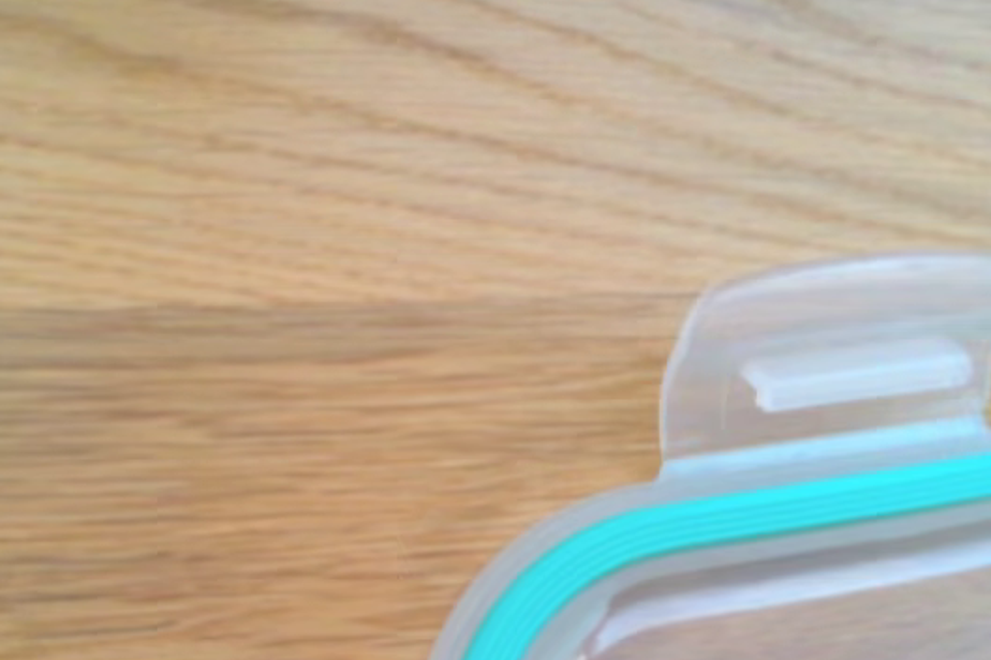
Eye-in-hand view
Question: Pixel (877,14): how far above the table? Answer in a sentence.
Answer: Measured up from the table, pixel (877,14) is at 0.0 centimeters.

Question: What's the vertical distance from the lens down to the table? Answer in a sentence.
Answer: The camera is 14.4 centimeters above the table.

